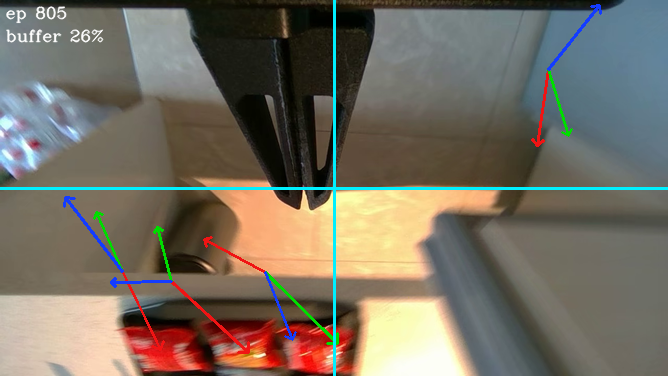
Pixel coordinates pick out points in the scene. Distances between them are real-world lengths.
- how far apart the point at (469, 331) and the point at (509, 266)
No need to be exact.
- 3 in
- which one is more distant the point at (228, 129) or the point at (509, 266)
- the point at (228, 129)
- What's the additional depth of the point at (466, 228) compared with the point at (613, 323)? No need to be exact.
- 5 in
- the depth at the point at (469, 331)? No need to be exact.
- 13 in
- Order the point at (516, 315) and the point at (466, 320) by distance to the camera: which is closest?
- the point at (516, 315)
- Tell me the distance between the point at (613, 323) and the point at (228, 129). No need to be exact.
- 48 in
